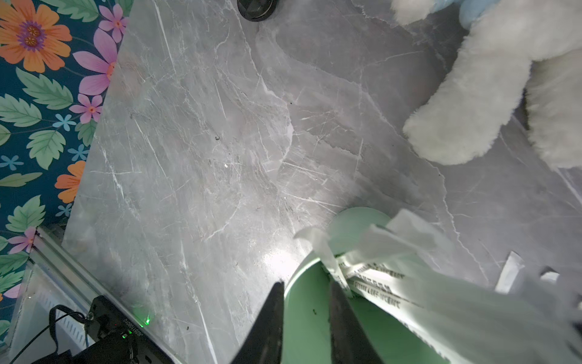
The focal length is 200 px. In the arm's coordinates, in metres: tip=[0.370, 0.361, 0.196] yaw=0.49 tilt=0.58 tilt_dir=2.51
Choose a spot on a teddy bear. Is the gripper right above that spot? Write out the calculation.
Teddy bear: at (520, 49)
Spot straight below the gripper: (301, 293)
Gap right in the image ≈ 0.148 m
Gap up in the image ≈ 0.148 m
Image right, in the arm's axes = (cos(yaw), sin(yaw)) = (cos(0.49), sin(0.49)) = (0.882, 0.471)
Image up, in the arm's axes = (-sin(yaw), cos(yaw)) = (-0.471, 0.882)
Move = gap right · image right + gap up · image up = 0.148 · (0.882, 0.471) + 0.148 · (-0.471, 0.882) = (0.061, 0.200) m
Target = tip + move = (0.370, 0.361) + (0.061, 0.200) = (0.431, 0.561) m
Length of the move = √(0.061² + 0.200²) = 0.209 m
Lined up (within 0.02 m)? 0.209 ≥ 0.02, so no
